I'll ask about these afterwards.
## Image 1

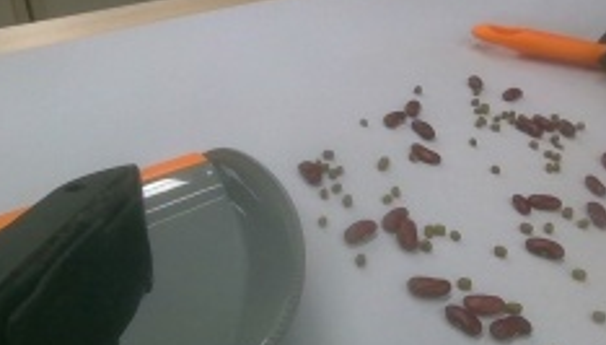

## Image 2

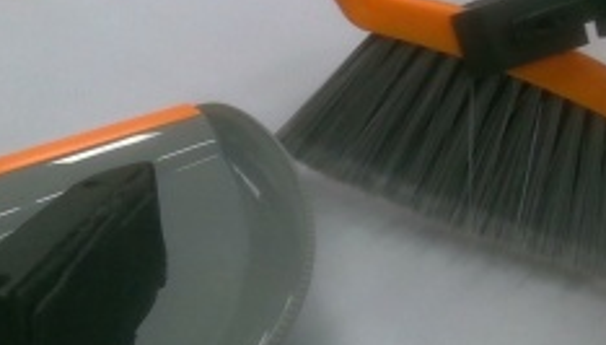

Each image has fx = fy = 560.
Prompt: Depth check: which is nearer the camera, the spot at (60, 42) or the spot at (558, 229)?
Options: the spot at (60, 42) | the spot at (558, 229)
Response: the spot at (558, 229)

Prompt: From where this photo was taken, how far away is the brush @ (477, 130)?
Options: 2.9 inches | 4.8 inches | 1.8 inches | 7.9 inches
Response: 7.9 inches

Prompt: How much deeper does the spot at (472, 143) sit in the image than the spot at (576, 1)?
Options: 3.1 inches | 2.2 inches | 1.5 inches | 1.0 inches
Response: 1.5 inches

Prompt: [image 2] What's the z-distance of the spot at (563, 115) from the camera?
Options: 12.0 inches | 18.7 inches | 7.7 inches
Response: 7.7 inches

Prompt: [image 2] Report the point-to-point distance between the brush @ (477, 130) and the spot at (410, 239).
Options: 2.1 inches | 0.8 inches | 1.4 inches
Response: 2.1 inches

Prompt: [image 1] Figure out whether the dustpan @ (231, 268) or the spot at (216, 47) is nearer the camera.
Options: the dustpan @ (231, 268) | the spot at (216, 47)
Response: the dustpan @ (231, 268)

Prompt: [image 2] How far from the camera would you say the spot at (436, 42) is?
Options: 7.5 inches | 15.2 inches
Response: 7.5 inches

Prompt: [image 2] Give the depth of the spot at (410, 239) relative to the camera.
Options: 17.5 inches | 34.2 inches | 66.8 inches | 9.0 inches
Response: 9.0 inches

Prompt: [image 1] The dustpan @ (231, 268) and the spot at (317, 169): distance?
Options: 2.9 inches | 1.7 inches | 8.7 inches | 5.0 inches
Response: 2.9 inches

